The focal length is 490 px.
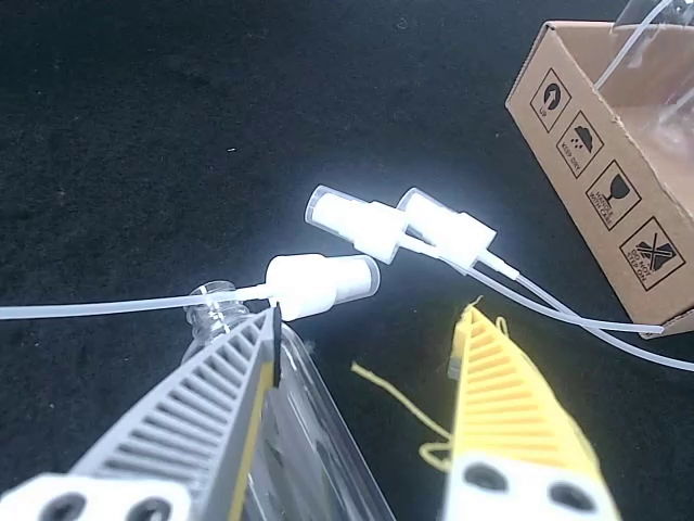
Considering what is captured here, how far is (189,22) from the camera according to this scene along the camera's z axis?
0.302m

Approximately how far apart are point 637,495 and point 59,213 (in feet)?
0.807

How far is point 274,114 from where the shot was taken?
0.263 metres

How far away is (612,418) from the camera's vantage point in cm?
18.9

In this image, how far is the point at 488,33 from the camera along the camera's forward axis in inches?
13.42

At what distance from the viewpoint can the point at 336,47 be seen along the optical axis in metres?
0.308

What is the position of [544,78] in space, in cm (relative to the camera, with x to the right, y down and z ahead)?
(10.4, -8.7, 24.6)

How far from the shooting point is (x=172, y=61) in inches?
10.85

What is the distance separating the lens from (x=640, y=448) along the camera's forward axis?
0.184 m

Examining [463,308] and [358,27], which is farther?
[358,27]

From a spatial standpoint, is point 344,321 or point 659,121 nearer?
point 344,321

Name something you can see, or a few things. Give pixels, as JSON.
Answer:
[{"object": "uncapped bottle", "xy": [213, 309]}]

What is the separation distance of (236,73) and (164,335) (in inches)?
6.29

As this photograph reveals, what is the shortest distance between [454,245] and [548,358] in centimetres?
6.0

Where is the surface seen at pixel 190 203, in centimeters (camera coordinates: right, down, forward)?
(-6.4, -2.2, 21.7)

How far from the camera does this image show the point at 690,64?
0.878 feet

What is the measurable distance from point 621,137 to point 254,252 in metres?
0.161
